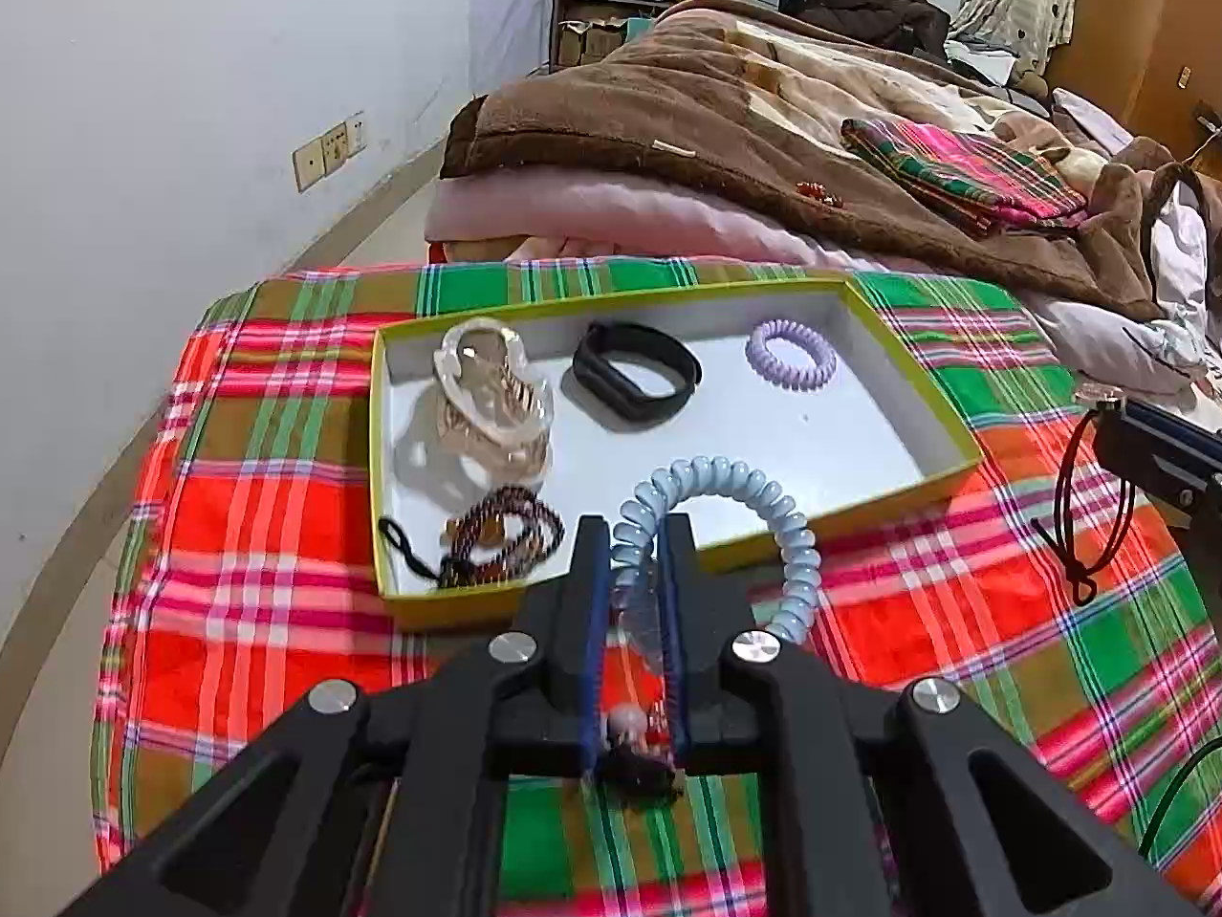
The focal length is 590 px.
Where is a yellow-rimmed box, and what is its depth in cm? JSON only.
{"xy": [875, 446], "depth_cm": 29.9}
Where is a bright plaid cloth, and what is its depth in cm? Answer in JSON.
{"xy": [243, 600], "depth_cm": 19.3}
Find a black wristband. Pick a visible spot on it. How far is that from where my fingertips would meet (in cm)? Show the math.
Where the fingertips would meet: at (628, 534), depth: about 13.1 cm
Black wristband: at (599, 376), depth: about 29.5 cm
Forward = object depth - fingertip depth = 29.5 - 13.1 = 16.4 cm
Right of the fingertips: about -1.5 cm
Down from the fingertips: about -3.7 cm
Distance = sqrt(forward^2 + right^2 + down^2) = sqrt(16.4^2 + (-1.5)^2 + (-3.7)^2) = 16.9 cm
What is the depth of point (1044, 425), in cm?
32.7
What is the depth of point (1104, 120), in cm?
131.0
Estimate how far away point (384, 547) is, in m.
0.204
